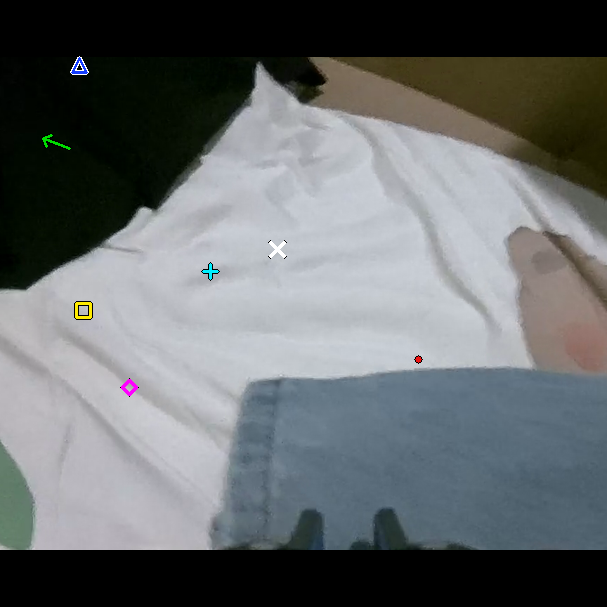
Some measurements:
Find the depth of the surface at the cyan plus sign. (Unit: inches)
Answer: Maybe 12.1 inches.
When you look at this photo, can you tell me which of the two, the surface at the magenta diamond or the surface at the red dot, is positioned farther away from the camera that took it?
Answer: My answer is the surface at the red dot.
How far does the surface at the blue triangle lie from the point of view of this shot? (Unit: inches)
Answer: The camera is 11.8 inches from the surface at the blue triangle.
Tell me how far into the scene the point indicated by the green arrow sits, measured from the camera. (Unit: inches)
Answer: Looks like 11.4 inches.
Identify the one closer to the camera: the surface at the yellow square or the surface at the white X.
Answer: The surface at the yellow square is closer.
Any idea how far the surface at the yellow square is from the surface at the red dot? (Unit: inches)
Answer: About 7.6 inches apart.
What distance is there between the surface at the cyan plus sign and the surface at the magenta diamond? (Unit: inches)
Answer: Roughly 3.5 inches.
